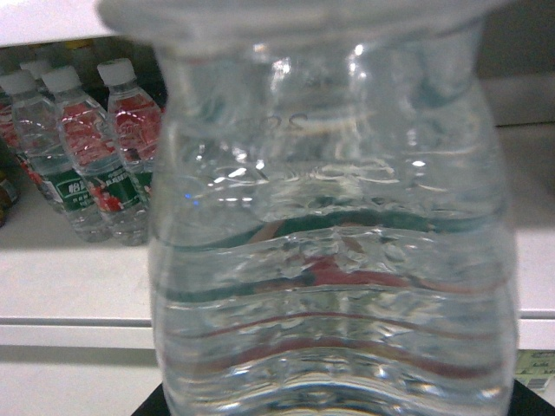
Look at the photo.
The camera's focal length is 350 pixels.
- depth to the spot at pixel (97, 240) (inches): 18.9
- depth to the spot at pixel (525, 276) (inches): 12.8
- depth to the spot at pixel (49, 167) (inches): 16.0
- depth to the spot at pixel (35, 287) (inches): 16.9
